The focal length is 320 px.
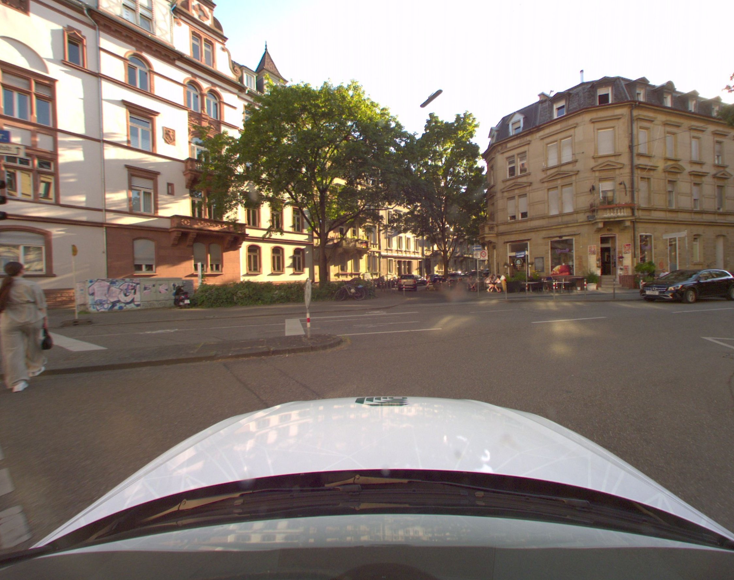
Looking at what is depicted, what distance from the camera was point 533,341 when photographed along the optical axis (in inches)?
277

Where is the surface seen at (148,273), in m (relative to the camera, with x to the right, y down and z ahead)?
(-14.22, -1.11, 21.16)

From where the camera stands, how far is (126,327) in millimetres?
11420

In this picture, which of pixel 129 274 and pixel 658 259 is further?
pixel 658 259

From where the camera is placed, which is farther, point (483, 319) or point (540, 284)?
point (540, 284)

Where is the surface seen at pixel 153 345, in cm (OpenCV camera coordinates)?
(-494, 125, 761)

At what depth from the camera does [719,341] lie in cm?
670

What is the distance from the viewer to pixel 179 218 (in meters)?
21.4

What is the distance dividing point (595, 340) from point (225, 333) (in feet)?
30.5

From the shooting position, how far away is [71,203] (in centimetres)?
1813

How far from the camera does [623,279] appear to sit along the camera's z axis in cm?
2083

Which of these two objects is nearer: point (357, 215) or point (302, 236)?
point (357, 215)

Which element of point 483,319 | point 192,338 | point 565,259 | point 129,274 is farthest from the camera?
point 565,259

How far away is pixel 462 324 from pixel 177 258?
2071cm

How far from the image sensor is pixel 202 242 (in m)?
23.6

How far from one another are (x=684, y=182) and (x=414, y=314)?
975 inches

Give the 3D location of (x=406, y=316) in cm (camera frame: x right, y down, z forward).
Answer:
(151, 97, 1211)

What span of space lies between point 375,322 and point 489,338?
396cm

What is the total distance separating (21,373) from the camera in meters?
4.60

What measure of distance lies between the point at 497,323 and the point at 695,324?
17.2ft

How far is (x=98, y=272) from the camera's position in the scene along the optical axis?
19111mm

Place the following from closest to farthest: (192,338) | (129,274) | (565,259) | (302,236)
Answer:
(192,338) < (129,274) < (565,259) < (302,236)

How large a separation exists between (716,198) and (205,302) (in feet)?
120
